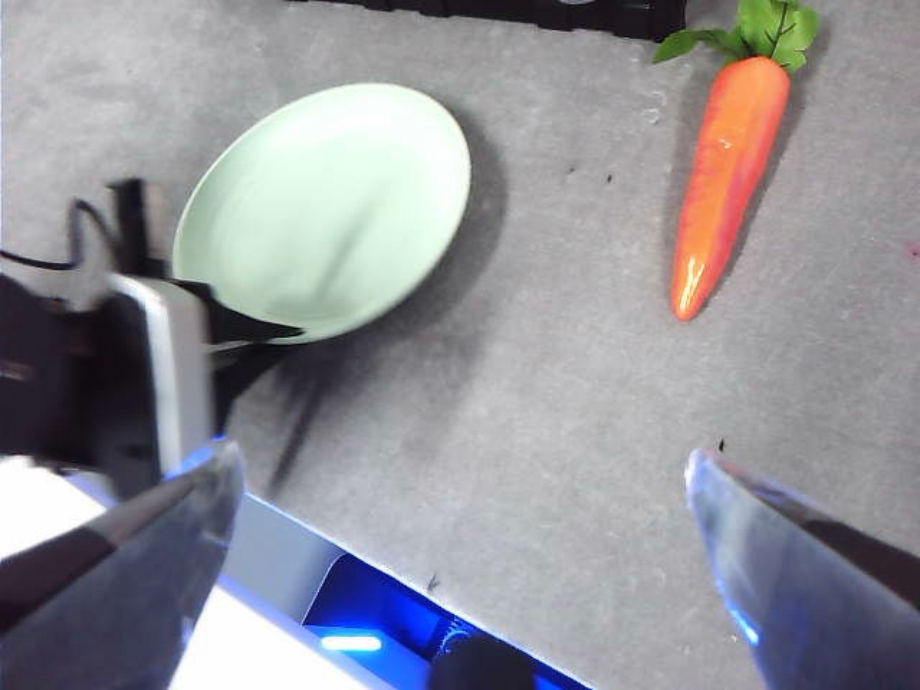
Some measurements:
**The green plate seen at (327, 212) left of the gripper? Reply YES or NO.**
YES

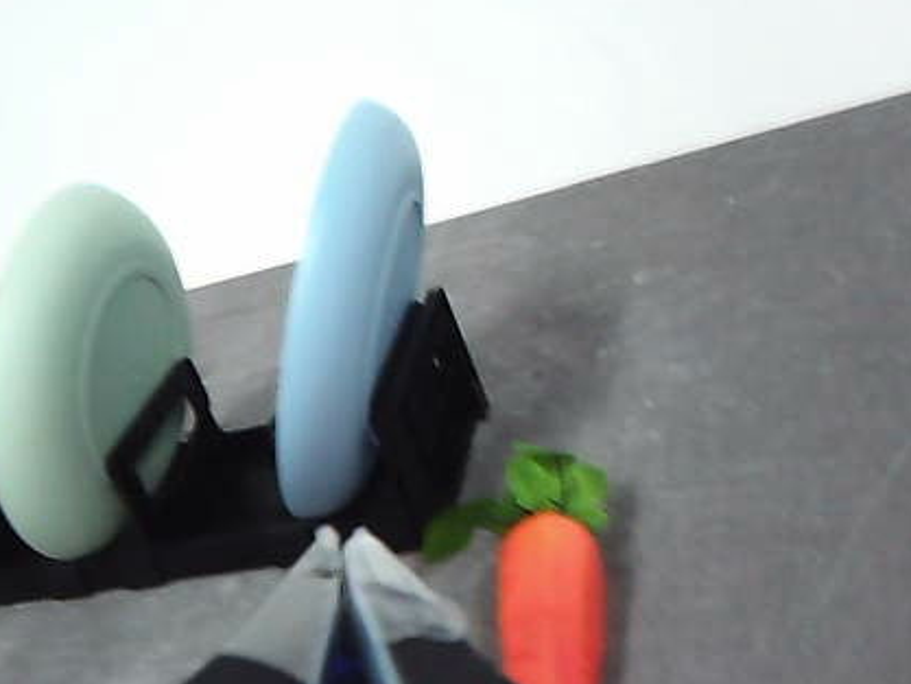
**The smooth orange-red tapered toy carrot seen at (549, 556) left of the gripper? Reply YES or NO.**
NO

